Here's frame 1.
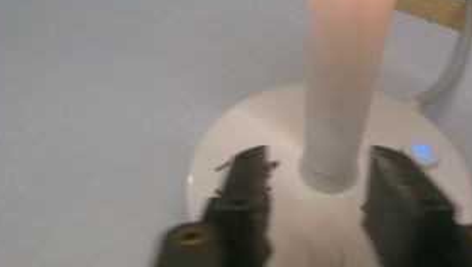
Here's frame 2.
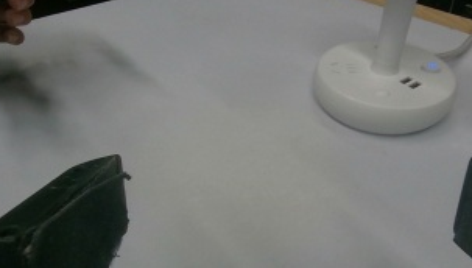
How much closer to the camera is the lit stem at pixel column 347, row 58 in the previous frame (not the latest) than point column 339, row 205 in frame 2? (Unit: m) 0.122 m
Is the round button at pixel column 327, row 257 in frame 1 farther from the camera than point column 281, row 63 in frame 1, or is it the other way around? Point column 281, row 63 in frame 1
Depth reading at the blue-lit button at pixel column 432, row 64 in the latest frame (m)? About 0.284 m
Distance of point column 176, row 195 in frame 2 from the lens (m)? About 0.235 m
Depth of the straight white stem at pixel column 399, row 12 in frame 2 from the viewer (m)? About 0.248 m
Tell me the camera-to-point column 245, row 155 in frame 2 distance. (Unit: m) About 0.262 m
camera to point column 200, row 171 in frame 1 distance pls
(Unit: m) About 0.152 m
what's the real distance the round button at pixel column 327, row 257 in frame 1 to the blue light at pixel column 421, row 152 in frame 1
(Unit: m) About 0.063 m
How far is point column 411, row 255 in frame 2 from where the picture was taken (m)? About 0.188 m
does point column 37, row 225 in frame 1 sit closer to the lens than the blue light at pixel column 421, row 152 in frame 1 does Nope
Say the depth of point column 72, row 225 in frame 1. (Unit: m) About 0.175 m
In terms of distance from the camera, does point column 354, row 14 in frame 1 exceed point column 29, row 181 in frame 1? Nope
